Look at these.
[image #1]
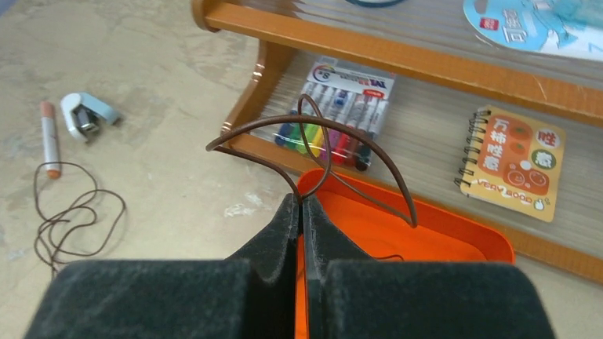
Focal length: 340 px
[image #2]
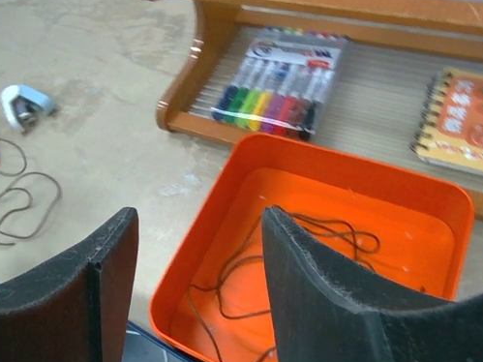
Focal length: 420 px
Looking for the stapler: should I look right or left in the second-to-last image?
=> Left.
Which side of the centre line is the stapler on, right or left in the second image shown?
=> Left.
